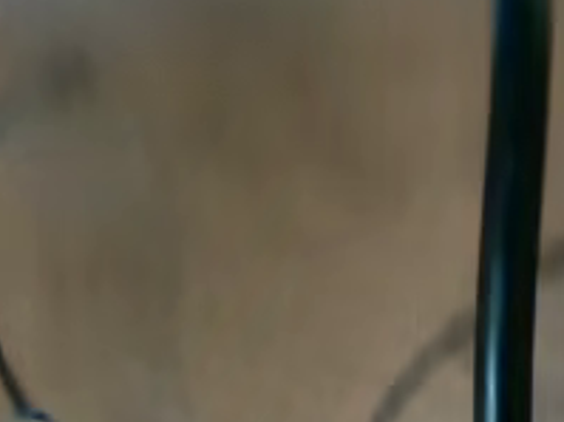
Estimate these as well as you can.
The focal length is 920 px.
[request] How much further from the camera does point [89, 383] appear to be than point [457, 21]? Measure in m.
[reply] about 0.119m
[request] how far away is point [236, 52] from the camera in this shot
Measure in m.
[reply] about 0.418m
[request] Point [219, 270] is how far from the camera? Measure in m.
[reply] about 0.416m
